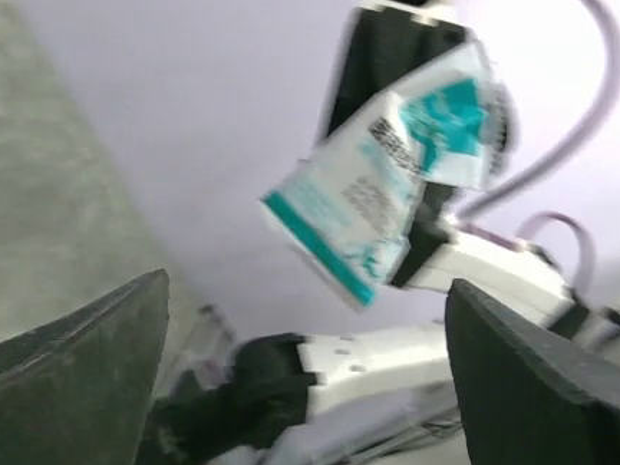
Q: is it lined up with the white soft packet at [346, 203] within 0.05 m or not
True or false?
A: true
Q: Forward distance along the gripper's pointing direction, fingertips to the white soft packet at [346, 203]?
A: Roughly 5 cm ahead of the tips.
